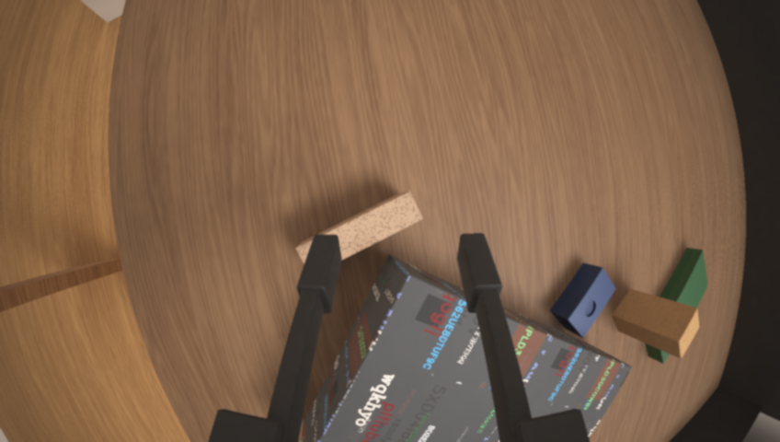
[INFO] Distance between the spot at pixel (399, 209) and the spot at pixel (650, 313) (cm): 30.0 centimeters
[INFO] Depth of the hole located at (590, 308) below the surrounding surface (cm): 0.4 centimeters
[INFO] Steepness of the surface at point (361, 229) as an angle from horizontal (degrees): 0°
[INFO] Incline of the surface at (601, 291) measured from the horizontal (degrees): 0°
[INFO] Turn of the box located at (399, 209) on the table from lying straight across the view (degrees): 26°
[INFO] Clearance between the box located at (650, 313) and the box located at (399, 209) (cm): 27.4 centimeters
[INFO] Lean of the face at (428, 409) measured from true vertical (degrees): 90°
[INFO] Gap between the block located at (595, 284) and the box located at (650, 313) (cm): 5.6 centimeters
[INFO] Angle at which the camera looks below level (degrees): 81°
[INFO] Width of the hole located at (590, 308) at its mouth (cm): 1.6 centimeters
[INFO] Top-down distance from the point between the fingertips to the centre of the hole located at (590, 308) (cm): 22.0 centimeters
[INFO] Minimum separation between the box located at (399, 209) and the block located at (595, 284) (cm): 17.1 centimeters
